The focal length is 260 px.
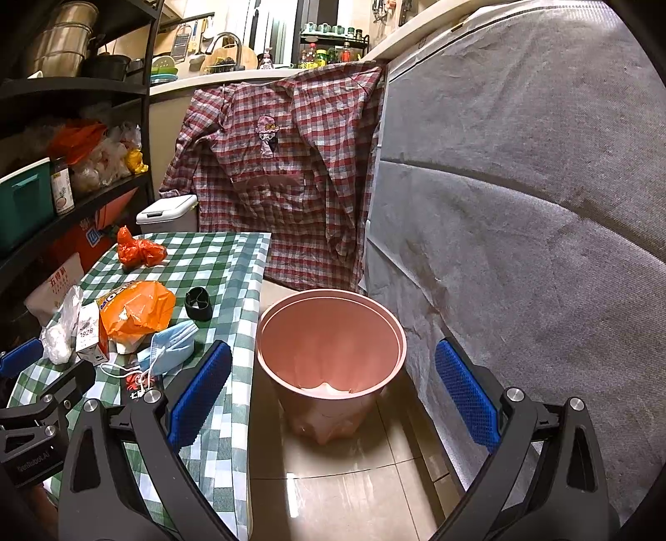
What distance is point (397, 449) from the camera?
18.18 inches

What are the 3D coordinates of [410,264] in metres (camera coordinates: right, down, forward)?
(0.132, -0.014, 0.421)

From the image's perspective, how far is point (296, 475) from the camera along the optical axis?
1.309 feet

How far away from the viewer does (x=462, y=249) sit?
0.915 ft

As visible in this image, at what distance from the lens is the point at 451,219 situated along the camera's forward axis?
299mm

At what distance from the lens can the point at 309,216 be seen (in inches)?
31.77

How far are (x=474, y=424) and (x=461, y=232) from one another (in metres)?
0.258

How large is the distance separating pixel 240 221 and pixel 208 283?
1.897ft

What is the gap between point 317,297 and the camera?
0.506 metres

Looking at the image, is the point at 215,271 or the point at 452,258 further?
the point at 215,271

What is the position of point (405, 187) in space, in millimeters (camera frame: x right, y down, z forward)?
(130, -155, 430)

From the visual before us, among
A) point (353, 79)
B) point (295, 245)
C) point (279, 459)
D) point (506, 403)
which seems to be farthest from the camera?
point (295, 245)

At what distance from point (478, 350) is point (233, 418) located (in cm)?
27.9

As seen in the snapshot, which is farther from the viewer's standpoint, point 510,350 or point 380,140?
point 380,140

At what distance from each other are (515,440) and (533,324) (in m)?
0.175

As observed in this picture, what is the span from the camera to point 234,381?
271 millimetres

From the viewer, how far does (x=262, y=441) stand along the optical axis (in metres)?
0.456

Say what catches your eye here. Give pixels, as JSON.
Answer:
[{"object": "black ring", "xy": [199, 304]}]
